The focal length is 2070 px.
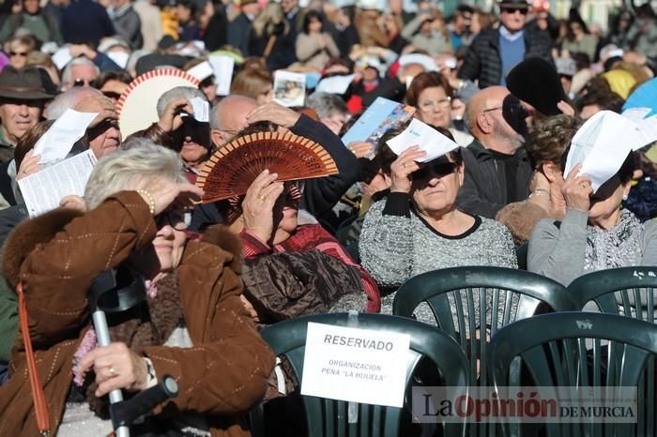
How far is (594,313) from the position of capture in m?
7.27

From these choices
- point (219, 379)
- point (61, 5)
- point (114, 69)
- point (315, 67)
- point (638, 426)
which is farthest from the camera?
point (61, 5)

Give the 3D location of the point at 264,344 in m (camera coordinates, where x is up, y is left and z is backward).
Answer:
(-0.40, 0.20, -6.61)

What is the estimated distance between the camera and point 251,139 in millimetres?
8553

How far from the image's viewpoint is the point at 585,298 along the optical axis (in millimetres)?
8560

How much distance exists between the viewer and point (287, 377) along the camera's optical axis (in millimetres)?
8130

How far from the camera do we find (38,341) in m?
6.17

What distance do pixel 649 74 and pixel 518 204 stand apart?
41.8 ft

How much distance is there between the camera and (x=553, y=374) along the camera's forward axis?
7.69 metres

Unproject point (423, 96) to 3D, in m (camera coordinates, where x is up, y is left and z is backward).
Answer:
(0.90, -0.70, -15.18)

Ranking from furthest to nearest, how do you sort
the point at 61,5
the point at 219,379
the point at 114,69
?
the point at 61,5, the point at 114,69, the point at 219,379

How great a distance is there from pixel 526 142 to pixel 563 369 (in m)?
5.18

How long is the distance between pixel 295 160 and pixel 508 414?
73.8 inches

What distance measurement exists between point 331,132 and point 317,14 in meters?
20.5

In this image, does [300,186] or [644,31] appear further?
[644,31]

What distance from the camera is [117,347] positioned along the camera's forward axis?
587 cm

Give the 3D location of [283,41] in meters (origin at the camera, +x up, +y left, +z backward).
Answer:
(2.56, 0.65, -30.02)

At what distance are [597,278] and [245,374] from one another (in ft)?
8.65

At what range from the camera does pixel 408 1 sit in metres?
41.8

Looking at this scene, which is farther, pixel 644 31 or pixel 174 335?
pixel 644 31

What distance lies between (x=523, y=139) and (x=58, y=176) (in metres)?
6.00

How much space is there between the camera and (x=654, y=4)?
4516 cm

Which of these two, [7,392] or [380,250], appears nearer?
[7,392]
